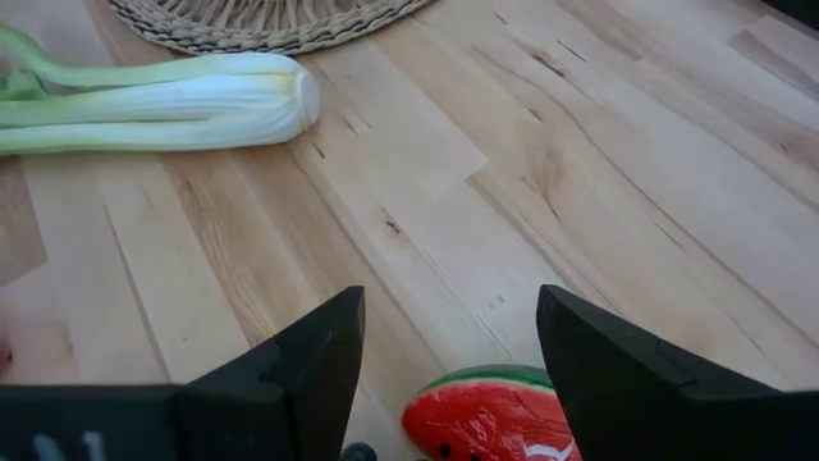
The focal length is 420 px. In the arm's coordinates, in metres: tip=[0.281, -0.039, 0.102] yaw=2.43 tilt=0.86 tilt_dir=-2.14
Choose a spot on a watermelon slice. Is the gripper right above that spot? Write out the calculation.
Watermelon slice: pixel (493, 416)
Spot straight below the gripper: (472, 363)
Error right in the picture ≈ 0.007 m
Error up in the picture ≈ -0.022 m
Picture right, in the arm's axes = (cos(yaw), sin(yaw)) = (cos(2.43), sin(2.43)) = (-0.757, 0.653)
Picture up, in the arm's axes = (-sin(yaw), cos(yaw)) = (-0.653, -0.757)
Move = error right × picture right + error up × picture up = 0.007 × (-0.757, 0.653) + (-0.022) × (-0.653, -0.757) = (0.009, 0.021) m
Goal = tip + move = (0.281, -0.039) + (0.009, 0.021) = (0.290, -0.018) m
Length of the move = √(0.009² + 0.021²) = 0.023 m
Lined up (within 0.02 m)? 0.023 ≥ 0.02, so no
